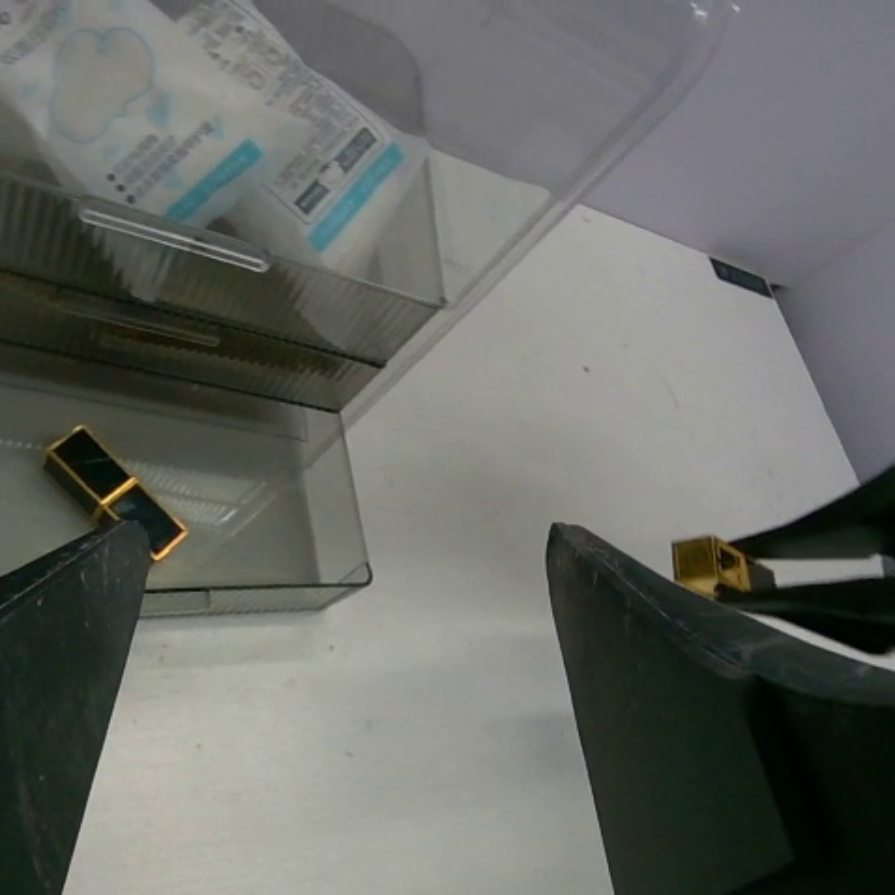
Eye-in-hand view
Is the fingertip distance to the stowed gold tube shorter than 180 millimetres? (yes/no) no
